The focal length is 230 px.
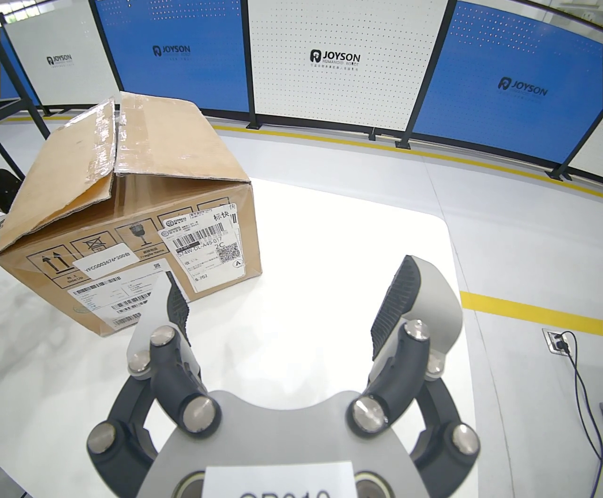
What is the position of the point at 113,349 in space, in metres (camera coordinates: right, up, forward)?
(-0.236, -0.123, 0.291)

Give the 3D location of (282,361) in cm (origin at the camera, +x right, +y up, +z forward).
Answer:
(-1.6, -13.6, 28.9)

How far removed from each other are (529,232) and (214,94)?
8.971ft

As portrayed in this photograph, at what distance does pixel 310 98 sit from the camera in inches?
77.35

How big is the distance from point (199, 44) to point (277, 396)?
2.628m

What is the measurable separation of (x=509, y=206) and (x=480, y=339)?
3.659 ft

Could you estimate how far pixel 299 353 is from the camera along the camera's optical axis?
0.968 feet

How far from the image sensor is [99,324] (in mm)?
282

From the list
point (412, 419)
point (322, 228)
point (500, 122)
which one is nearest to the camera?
point (412, 419)

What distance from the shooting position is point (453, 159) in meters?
1.884

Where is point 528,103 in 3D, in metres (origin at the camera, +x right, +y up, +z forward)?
(1.822, 1.178, 1.571)

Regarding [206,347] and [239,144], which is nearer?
[206,347]

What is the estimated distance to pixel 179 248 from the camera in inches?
10.01

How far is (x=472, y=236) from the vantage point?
127.0 centimetres

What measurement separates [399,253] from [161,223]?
364 millimetres

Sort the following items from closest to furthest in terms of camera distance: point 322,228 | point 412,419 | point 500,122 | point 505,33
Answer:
point 412,419, point 322,228, point 505,33, point 500,122

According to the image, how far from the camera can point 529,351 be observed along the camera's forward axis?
0.889m

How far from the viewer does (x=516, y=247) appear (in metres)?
1.226

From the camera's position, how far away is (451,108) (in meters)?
1.750

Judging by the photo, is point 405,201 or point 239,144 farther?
point 239,144

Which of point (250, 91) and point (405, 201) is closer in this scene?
point (405, 201)

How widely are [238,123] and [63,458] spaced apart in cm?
252.0

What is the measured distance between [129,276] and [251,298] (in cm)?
15.6
